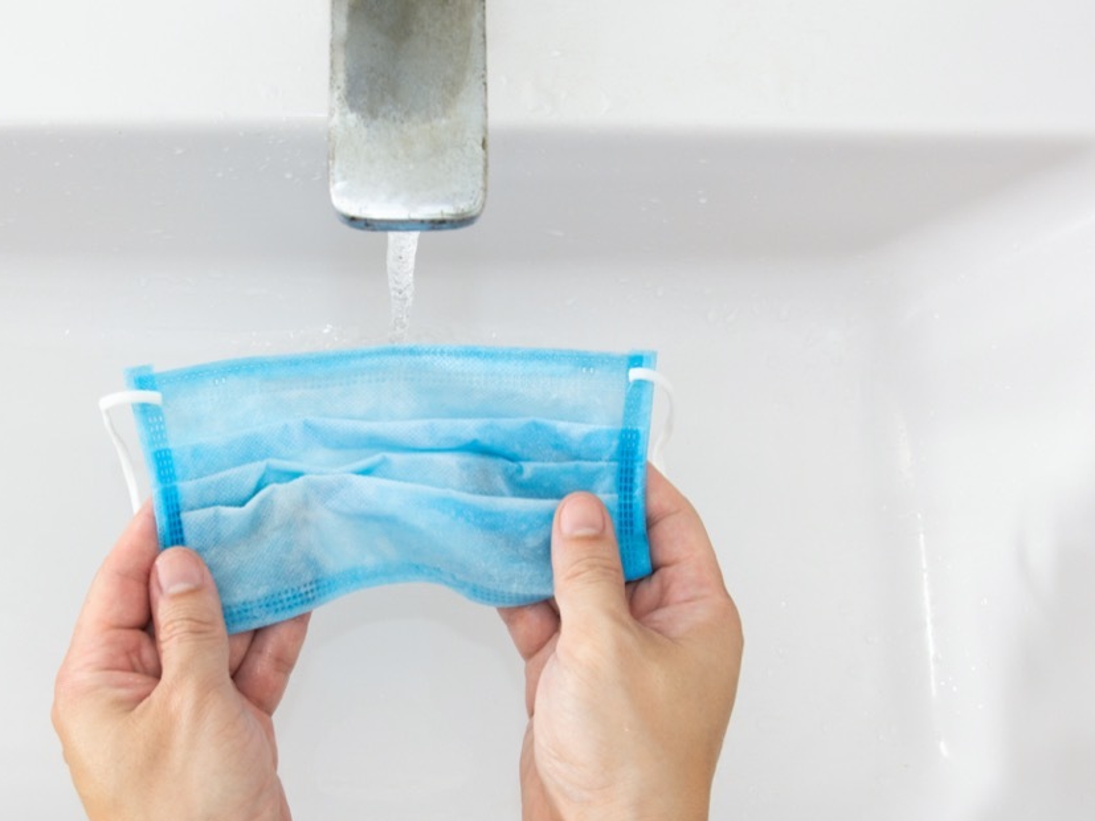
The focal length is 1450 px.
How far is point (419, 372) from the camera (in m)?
0.484
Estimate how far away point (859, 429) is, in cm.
57.4
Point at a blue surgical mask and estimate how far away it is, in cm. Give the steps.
Pixel: (388, 466)
Edges: (131, 485), (646, 452)
Size in the image = √((646 - 131)² + (485 - 452)²) = 516 px
Real size ≈ 17.0 cm
Distance = focal length · real size / size in the image = 1450 · 17.0 / 516 = 47.8 cm
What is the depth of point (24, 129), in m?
0.488
